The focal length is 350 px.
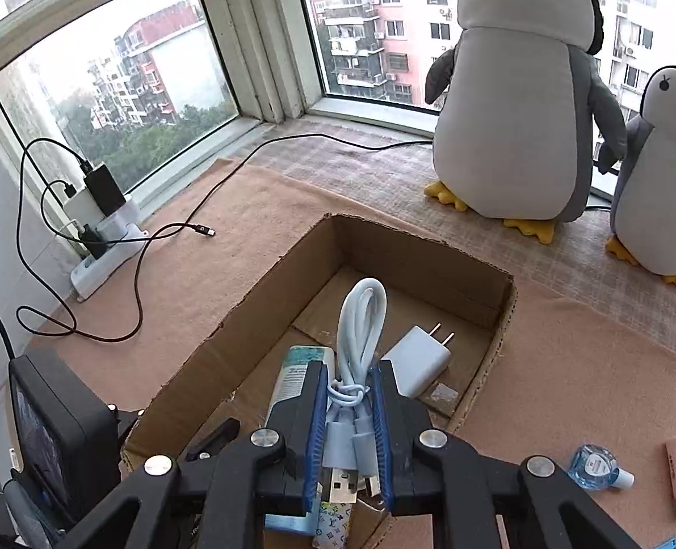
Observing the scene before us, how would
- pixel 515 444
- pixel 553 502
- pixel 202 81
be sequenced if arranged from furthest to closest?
pixel 202 81 → pixel 515 444 → pixel 553 502

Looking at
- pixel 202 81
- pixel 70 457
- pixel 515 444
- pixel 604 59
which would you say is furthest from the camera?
pixel 202 81

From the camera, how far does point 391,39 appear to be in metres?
0.426

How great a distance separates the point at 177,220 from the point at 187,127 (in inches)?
7.63

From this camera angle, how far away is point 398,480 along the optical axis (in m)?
0.066

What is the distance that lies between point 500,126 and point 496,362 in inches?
8.05

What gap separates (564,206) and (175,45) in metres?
0.591

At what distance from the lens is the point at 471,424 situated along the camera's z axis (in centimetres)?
21.9

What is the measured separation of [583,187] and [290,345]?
0.313m

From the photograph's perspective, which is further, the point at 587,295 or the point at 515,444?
the point at 587,295

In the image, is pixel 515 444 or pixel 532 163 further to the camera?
pixel 532 163

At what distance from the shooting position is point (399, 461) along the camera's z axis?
7.0cm

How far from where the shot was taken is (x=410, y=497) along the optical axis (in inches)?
2.43

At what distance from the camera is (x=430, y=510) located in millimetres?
63

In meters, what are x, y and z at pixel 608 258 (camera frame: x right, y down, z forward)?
(0.277, -0.018, 0.283)

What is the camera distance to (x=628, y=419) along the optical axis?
18.3 cm

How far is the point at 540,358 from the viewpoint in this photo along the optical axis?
9.35 inches

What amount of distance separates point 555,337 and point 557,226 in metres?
0.142

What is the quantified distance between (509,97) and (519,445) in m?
0.279

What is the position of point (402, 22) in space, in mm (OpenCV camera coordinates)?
(87, -355, 394)

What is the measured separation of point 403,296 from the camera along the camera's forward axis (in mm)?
295

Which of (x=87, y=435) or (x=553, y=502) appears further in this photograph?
(x=87, y=435)

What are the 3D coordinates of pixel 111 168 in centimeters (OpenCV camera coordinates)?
(-35.9, -16.9, 45.3)
